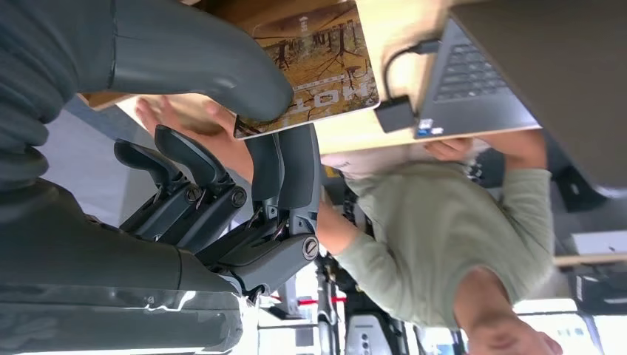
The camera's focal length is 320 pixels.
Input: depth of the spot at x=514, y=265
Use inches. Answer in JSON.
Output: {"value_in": 22.5}
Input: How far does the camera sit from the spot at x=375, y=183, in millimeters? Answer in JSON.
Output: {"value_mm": 727}
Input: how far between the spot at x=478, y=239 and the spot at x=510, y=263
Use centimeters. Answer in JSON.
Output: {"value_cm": 6.6}
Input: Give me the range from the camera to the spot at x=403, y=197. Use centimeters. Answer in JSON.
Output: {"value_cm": 68.1}
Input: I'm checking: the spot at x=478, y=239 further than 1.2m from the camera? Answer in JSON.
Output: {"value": false}
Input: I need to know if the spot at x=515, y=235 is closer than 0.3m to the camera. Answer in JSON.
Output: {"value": false}
